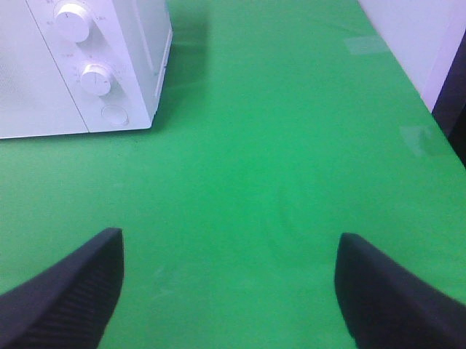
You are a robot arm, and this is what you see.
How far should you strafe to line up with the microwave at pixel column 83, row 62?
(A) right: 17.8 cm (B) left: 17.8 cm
B

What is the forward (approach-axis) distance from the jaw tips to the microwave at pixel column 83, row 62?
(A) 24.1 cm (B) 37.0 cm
B

